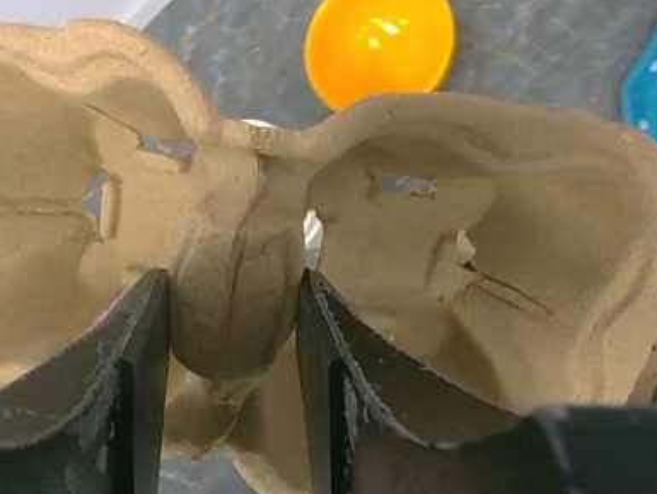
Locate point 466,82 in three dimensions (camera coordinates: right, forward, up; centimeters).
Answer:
(10.2, 50.7, 12.3)

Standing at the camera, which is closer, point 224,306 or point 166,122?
point 224,306

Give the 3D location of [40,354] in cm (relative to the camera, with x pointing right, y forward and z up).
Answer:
(-8.2, 18.4, -3.1)

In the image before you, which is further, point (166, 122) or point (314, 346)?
point (166, 122)

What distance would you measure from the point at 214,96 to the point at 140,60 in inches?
19.44

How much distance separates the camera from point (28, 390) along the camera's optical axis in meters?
0.080

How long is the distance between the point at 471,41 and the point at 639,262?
1.251 feet

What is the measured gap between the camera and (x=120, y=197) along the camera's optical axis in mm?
189

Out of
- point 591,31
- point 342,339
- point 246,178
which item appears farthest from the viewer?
point 591,31

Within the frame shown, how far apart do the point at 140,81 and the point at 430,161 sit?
0.070 meters

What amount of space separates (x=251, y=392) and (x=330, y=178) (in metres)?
0.054

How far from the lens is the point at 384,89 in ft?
1.680

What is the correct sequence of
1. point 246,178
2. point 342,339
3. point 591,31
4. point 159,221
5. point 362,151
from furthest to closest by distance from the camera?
point 591,31
point 159,221
point 362,151
point 246,178
point 342,339

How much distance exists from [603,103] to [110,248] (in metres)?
0.381

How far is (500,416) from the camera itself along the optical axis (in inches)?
3.05

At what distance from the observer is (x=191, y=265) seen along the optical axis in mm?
133

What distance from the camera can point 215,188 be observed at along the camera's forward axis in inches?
5.19

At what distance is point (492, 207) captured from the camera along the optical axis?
17.8 centimetres

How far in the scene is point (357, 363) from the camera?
9.4cm

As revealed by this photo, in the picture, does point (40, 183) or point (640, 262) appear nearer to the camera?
point (640, 262)

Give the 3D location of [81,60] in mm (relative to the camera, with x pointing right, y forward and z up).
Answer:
(-55, 140, 41)

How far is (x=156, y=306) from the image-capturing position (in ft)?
0.384

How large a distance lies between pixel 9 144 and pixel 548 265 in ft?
0.478
